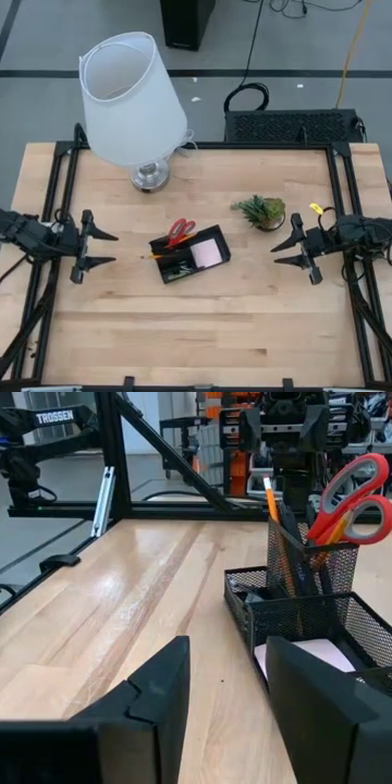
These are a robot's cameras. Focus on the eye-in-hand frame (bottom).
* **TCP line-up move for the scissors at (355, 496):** right 12.1 centimetres / up 2.8 centimetres
